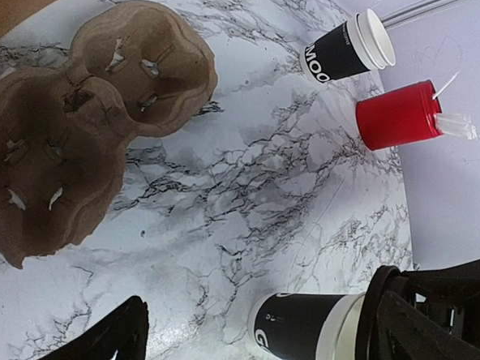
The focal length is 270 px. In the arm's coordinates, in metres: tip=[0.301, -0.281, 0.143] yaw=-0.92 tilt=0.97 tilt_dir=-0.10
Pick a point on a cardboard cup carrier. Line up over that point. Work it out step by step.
Cardboard cup carrier: pixel (84, 125)
Spot straight below the gripper: (139, 269)
Offset right in the image ≈ -0.056 m
Offset up in the image ≈ 0.090 m
Image right, in the arm's axes = (cos(yaw), sin(yaw)) = (cos(-0.92), sin(-0.92)) = (0.606, -0.796)
Image up, in the arm's axes = (-sin(yaw), cos(yaw)) = (0.796, 0.606)
Move = offset right * image right + offset up * image up = -0.056 * (0.606, -0.796) + 0.090 * (0.796, 0.606) = (0.038, 0.099) m
New position = tip + move = (0.301, -0.281) + (0.038, 0.099) = (0.339, -0.182) m
Length of the move = sqrt(0.038^2 + 0.099^2) = 0.106 m
Lined up before the move (within 0.02 m)? 0.106 >= 0.02, so no
